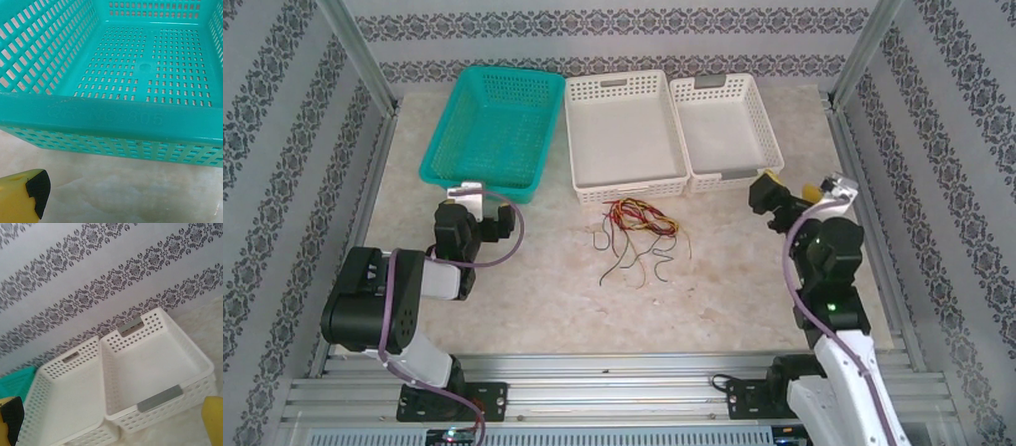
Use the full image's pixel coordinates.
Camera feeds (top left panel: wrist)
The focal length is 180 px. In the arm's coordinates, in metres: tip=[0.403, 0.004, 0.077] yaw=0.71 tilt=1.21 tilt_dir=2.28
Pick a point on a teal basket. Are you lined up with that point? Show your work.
Teal basket: pixel (132, 118)
Where the gripper would land if lowered vertically: (139, 179)
Offset right in the picture ≈ -0.004 m
Offset up in the picture ≈ 0.007 m
Picture right, in the arm's axes = (cos(yaw), sin(yaw)) = (cos(0.71), sin(0.71)) = (0.758, 0.652)
Picture up, in the arm's axes = (-sin(yaw), cos(yaw)) = (-0.652, 0.758)
Move = offset right × picture right + offset up × picture up = -0.004 × (0.758, 0.652) + 0.007 × (-0.652, 0.758) = (-0.008, 0.003) m
New position = tip + move = (0.403, 0.004) + (-0.008, 0.003) = (0.395, 0.007) m
Distance to move = √((-0.008)² + 0.003²) = 0.009 m
Lined up (within 0.02 m)? 0.009 < 0.02, so yes
